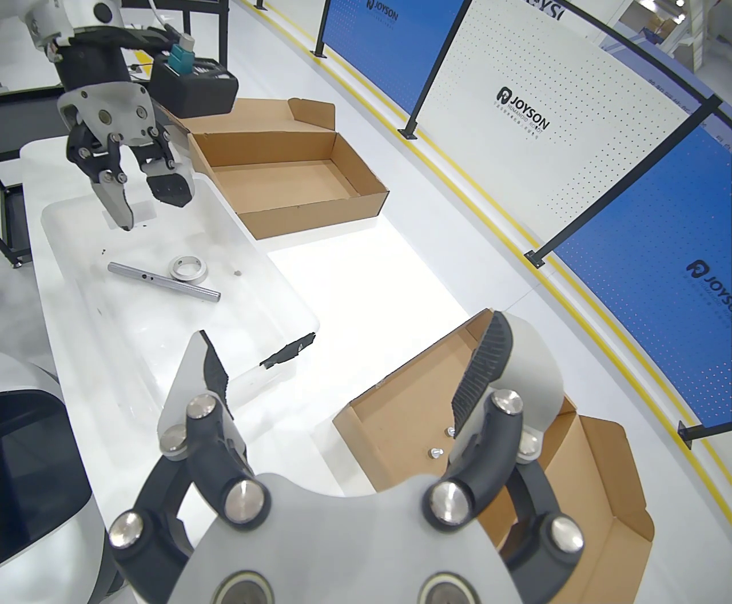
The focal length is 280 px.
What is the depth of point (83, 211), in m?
0.348
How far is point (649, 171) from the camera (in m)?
1.271
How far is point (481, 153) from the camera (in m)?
1.820
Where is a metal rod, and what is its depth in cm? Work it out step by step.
Pixel: (156, 279)
Edges: (108, 265), (219, 298)
Span in the image = sqrt((219 - 108)^2 + (298 - 265)^2) = 116 px
Real span ≈ 14.9 cm
Depth = focal length * real span / span in the image = 280 * 14.9 / 116 = 36.0 cm
